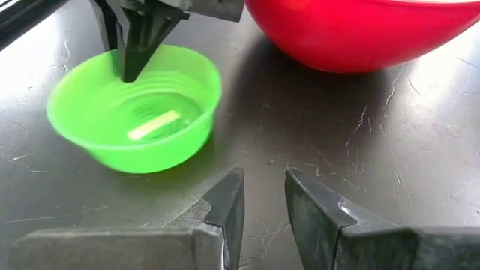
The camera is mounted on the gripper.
Operator: Give me the side offset to the green bowl near (135, 112), measured from the fingertips.
A: left: 103 mm B: right: 103 mm
Robot: A
Operator: Checking: how far is the green bowl near (135, 112) from my camera right now?
A: 384 mm B: 209 mm
Robot: B
Operator: Need the vertical delta between the gripper's pointing axis and the green bowl near (135, 112) in gripper coordinates. Report lengths in millimetres. Roughly is fine.
Robot: Up: 4 mm
